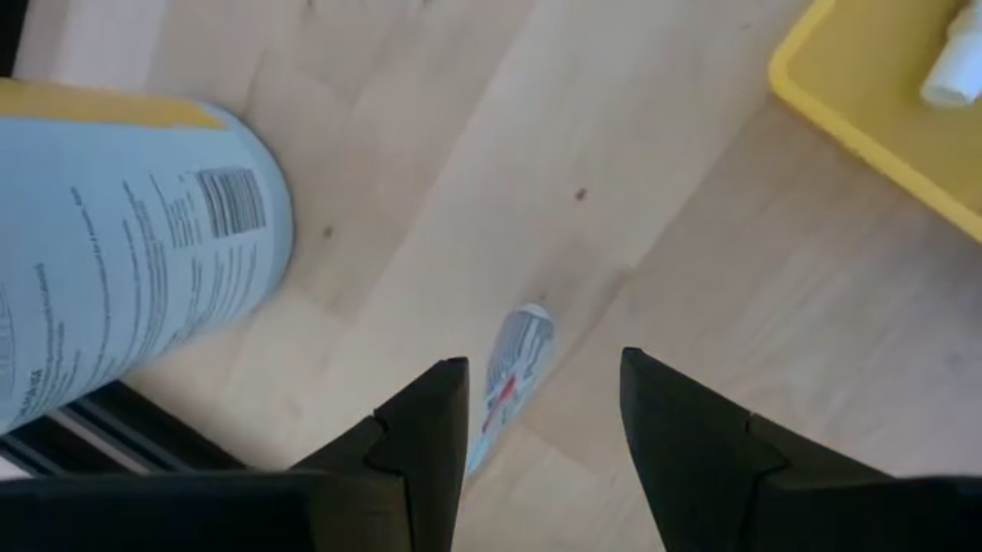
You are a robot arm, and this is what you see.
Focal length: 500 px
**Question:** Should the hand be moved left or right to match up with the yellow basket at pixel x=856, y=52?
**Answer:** Right

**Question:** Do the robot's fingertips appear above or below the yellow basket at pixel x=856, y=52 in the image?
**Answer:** Below

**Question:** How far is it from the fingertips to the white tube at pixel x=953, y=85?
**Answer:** 16.9 centimeters

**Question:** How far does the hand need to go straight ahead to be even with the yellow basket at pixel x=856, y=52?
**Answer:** 9.1 centimeters

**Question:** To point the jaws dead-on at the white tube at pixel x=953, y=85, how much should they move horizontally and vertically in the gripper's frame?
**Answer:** Right: 13.8 centimeters and up: 6.1 centimeters

